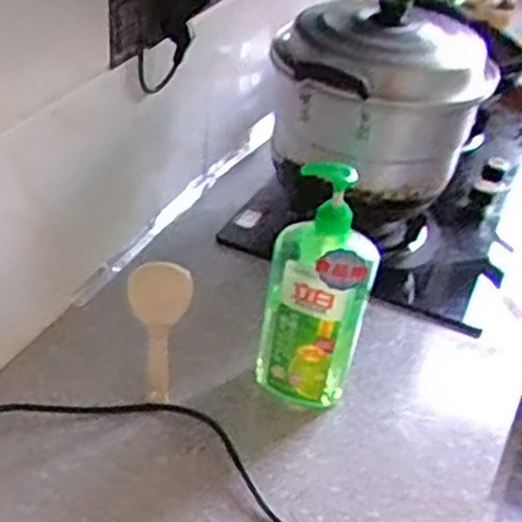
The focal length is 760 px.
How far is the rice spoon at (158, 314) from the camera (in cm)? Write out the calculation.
Edges: (179, 265), (148, 400)
Physical size parallel to the image plane ~ 15.1 cm
Apparent size = sqrt((179 - 148)**2 + (400 - 265)**2) = 139 px
Depth = focal length * physical size / apparent size = 760 * 15.1 / 139 = 82.6 cm
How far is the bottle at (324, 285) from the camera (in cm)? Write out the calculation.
Edges: (352, 167), (286, 402)
Physical size parallel to the image plane ~ 26.6 cm
Apparent size = sqrt((352 - 286)**2 + (402 - 167)**2) = 244 px
Depth = focal length * physical size / apparent size = 760 * 26.6 / 244 = 82.9 cm
